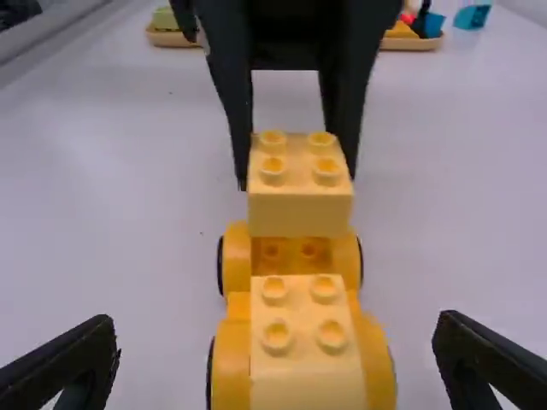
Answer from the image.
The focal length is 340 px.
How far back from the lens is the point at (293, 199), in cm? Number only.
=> 10.1
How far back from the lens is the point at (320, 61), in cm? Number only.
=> 16.2
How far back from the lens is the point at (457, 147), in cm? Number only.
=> 25.0
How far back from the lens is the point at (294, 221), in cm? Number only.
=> 10.5
